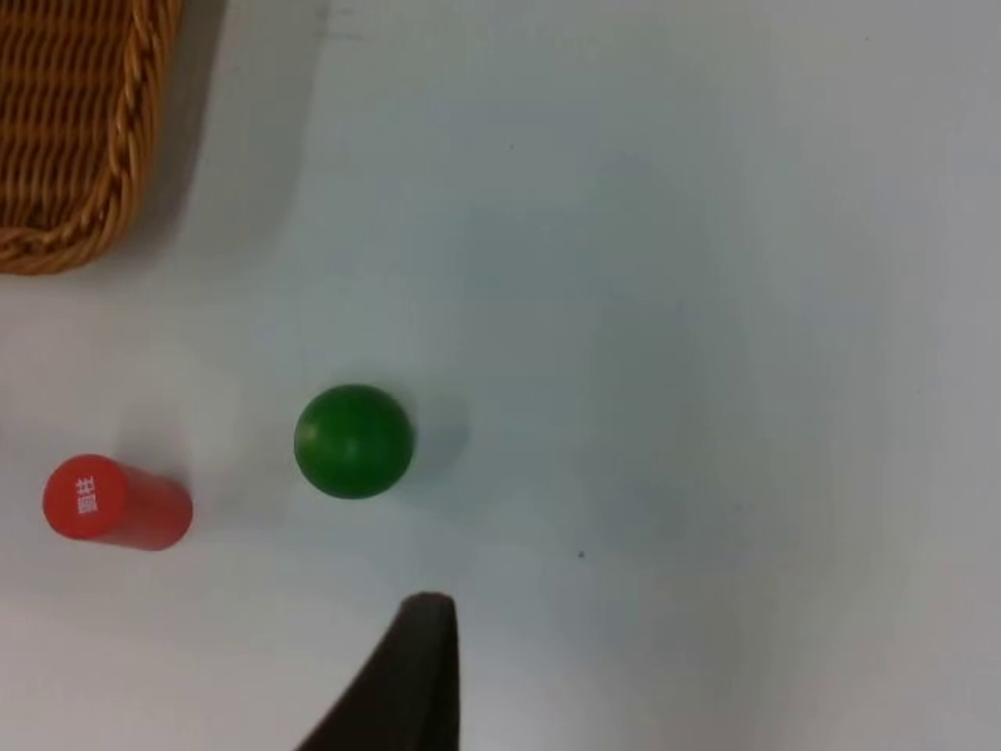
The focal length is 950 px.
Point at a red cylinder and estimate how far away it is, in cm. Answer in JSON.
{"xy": [114, 503], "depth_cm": 31.9}
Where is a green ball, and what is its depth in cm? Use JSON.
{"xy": [355, 438], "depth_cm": 34.3}
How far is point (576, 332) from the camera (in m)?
0.387
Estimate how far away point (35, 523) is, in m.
0.379
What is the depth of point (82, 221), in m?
0.345
